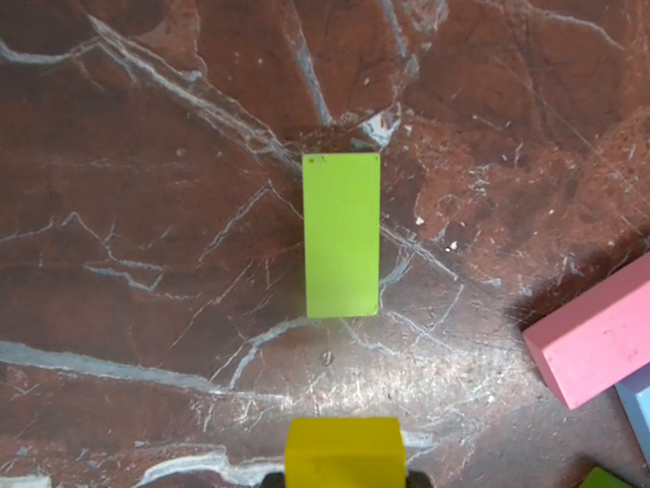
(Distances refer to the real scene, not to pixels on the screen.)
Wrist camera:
| d(the spot at pixel [326, 157], the spot at pixel [597, 199]) | 102 mm. |
| range to the spot at pixel [500, 14] | 135 mm. |
| range to the spot at pixel [597, 199] | 148 mm. |
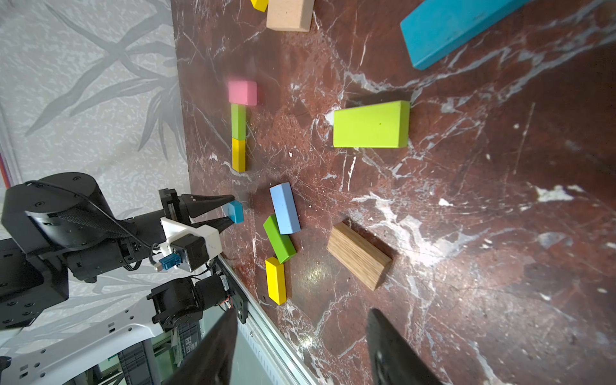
| d(the spot at pixel [346, 84], the spot at pixel [281, 106]) | 100 mm. |
| range to the spot at pixel [474, 24] | 114 mm. |
| range to the spot at pixel [281, 106] | 270 mm. |
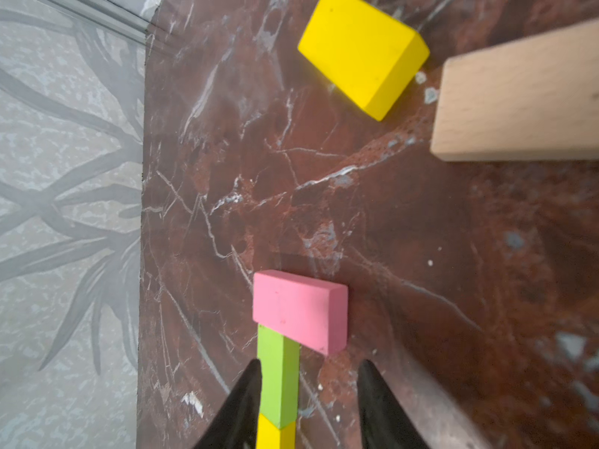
| d(the spot at pixel [170, 177], the spot at pixel [454, 434]) | 340 mm. |
| range to the spot at pixel [417, 84] | 103 mm. |
| range to the spot at pixel [36, 228] | 377 mm. |
